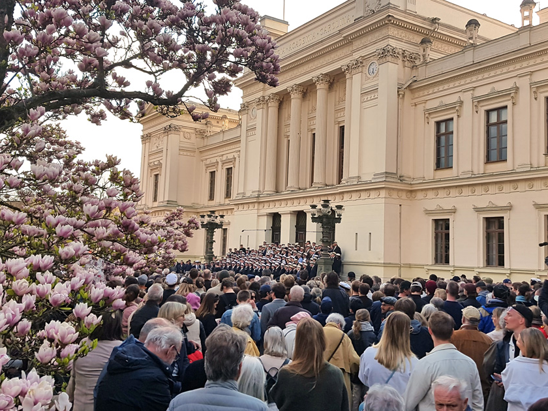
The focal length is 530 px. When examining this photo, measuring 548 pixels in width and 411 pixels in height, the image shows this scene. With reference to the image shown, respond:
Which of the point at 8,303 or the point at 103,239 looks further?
the point at 103,239

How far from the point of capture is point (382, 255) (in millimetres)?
24099

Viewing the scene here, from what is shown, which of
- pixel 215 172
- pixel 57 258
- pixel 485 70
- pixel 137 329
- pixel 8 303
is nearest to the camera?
pixel 8 303

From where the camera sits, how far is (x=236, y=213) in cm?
3435

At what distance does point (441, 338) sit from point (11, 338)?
3.14 metres

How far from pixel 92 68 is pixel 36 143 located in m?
0.96

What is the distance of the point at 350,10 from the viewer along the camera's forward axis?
2756cm

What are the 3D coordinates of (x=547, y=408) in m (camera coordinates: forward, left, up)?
(2.59, -1.35, -1.01)

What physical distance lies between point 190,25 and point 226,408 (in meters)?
3.12

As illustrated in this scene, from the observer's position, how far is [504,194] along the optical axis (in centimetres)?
2123

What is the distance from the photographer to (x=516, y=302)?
260 inches

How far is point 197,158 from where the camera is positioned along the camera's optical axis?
4370 cm

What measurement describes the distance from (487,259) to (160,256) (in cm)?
1924

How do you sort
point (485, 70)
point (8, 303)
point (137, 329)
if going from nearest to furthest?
point (8, 303)
point (137, 329)
point (485, 70)

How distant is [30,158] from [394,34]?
23.3 m

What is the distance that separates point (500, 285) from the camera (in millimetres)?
7514

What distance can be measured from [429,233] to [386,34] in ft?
31.1

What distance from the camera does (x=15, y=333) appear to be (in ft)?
8.78

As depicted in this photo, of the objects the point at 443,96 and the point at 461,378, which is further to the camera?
the point at 443,96

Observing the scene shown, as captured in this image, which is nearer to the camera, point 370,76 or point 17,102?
point 17,102

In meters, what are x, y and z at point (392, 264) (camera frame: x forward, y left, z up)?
(24.30, -5.45, -2.71)

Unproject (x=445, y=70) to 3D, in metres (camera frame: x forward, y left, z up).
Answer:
(23.98, -7.83, 6.16)

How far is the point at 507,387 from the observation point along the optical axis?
4.22m
